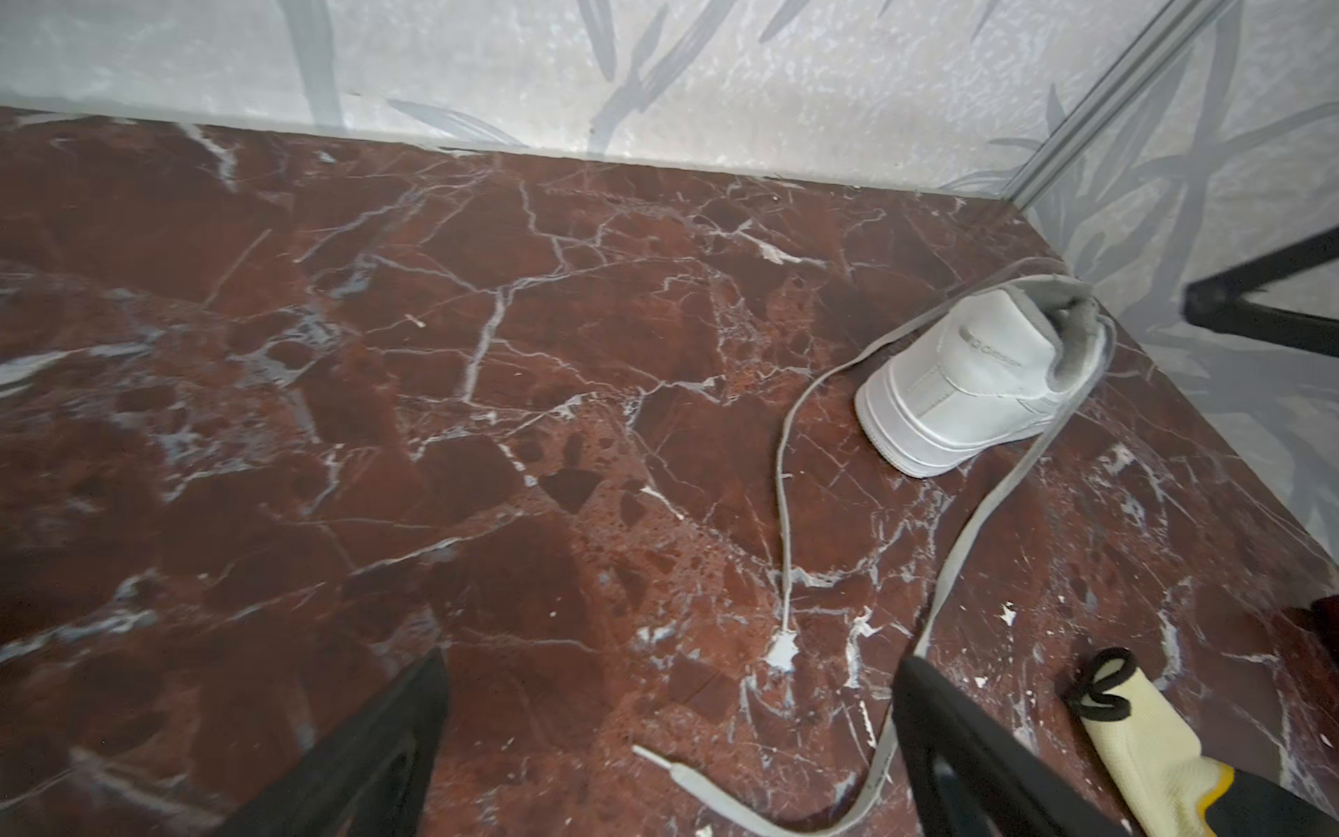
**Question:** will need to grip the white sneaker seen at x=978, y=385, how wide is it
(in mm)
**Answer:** Approx. 85 mm

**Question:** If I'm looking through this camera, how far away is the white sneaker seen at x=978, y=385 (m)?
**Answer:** Approx. 0.261 m

